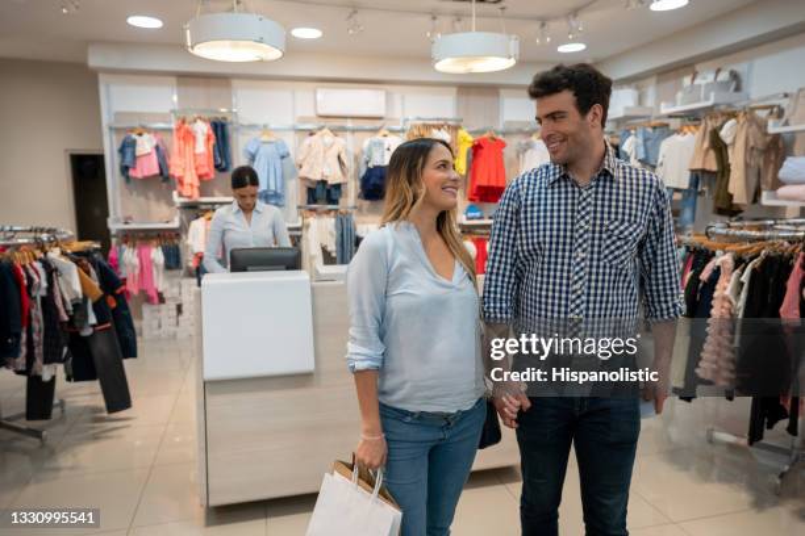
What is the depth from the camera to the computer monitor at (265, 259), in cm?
265.8
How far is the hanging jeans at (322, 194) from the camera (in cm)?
620.7
